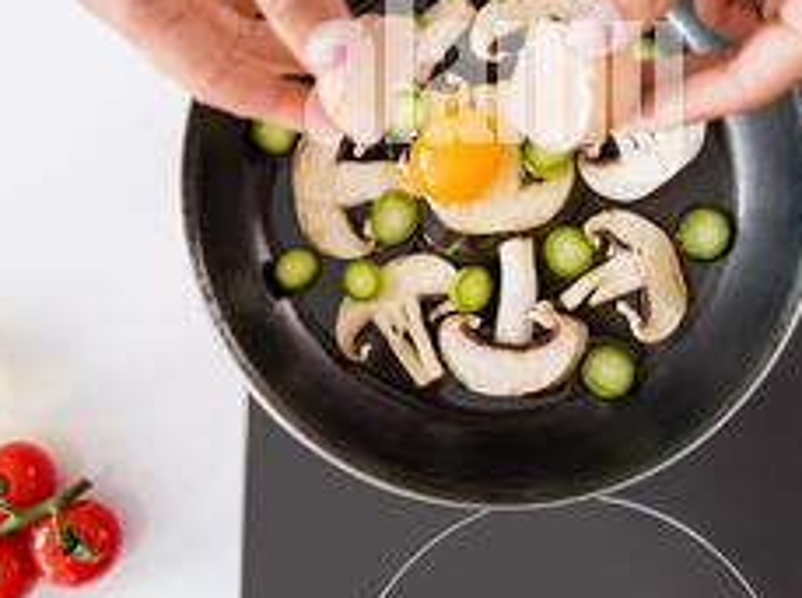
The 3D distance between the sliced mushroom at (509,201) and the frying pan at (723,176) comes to 3.8 inches.
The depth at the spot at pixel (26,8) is 31.4 inches.
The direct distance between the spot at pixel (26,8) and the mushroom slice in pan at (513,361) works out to 10.5 inches.
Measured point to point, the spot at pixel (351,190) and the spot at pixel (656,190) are 5.4 inches apart.
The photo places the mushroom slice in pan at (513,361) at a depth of 30.7 inches.
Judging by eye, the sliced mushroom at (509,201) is 31.2 inches from the camera.
